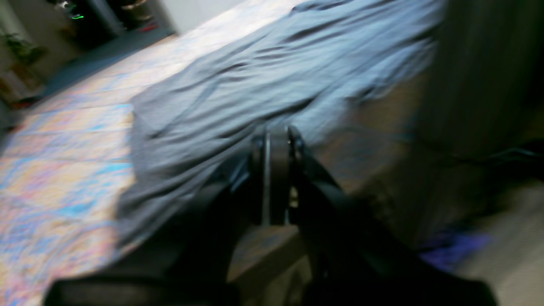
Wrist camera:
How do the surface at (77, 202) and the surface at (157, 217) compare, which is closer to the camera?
the surface at (157, 217)

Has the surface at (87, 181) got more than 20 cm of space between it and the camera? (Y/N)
Y

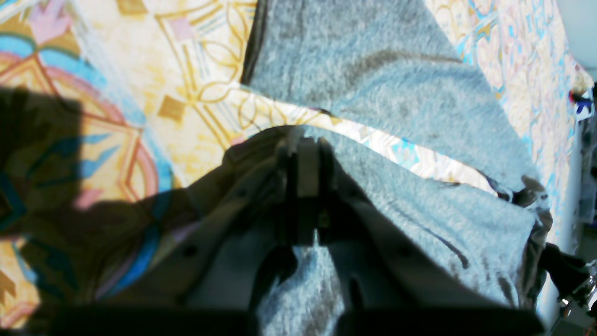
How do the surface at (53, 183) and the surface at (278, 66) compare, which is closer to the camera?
the surface at (53, 183)

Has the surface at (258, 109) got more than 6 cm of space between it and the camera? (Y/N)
Y

